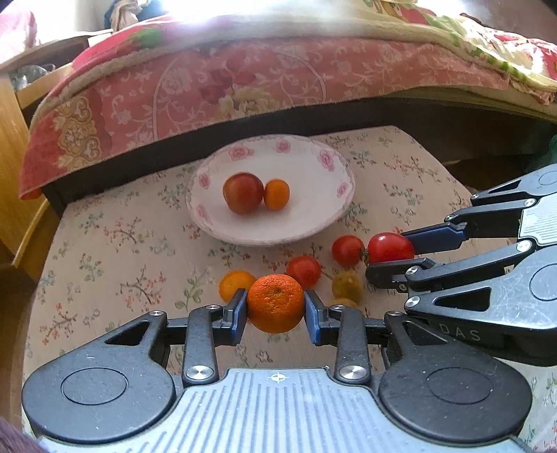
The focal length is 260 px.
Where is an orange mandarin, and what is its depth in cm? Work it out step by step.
Position in the image: (276, 302)
Edges: (273, 274), (278, 333)
Size in pixels = √((278 − 273)² + (333 − 274)²) = 59 px
Actual size ≈ 3.3 cm
Depth = focal length × actual size ÷ size in pixels = 260 × 3.3 ÷ 59 = 14.5 cm
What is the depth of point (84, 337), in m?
0.19
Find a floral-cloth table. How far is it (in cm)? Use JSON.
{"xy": [122, 244], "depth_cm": 26.6}
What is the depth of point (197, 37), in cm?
25.7
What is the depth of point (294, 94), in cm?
32.9
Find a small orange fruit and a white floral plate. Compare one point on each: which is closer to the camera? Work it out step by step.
Small orange fruit: at (277, 194), depth ≈ 25.7 cm
White floral plate: at (313, 230), depth ≈ 22.1 cm
Comparison: 22.1 < 25.7
Answer: white floral plate
